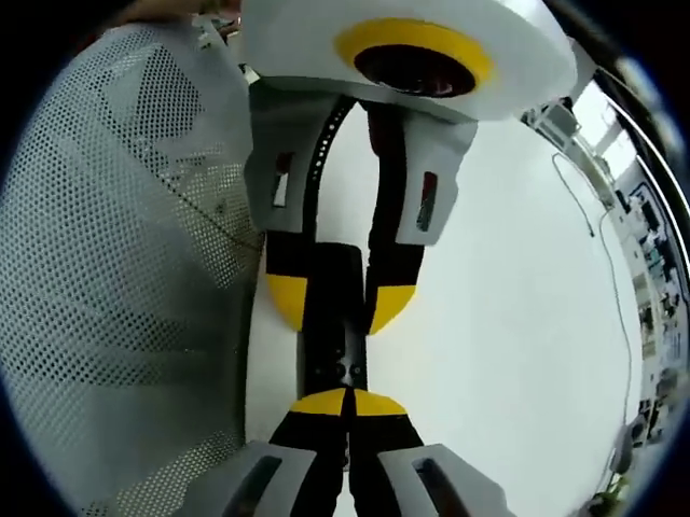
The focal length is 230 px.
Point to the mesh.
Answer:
(119, 269)

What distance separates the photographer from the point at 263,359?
13.5 cm

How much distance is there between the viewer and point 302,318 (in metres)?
0.130

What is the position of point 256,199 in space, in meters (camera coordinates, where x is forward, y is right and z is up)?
(0.088, -0.038, 0.034)

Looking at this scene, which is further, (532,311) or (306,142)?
(532,311)

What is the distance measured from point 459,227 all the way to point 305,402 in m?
0.198

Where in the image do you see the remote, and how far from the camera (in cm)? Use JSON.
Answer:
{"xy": [334, 339], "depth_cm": 13.5}

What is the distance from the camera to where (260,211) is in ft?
0.298

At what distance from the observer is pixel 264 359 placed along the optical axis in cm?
13.5

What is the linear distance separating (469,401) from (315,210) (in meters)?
0.172

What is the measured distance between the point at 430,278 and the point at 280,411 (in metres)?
0.147

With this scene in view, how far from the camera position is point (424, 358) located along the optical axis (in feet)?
0.487

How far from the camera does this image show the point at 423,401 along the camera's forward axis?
0.448ft

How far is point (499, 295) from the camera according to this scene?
176mm

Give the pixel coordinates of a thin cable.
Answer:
(617, 294)

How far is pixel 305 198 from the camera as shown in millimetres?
91

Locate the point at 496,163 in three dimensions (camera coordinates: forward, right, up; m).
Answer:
(0.268, 0.240, 0.184)

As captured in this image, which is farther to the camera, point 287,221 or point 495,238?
point 495,238

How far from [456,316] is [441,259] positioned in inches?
1.96

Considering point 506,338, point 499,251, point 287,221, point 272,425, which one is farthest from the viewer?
point 499,251
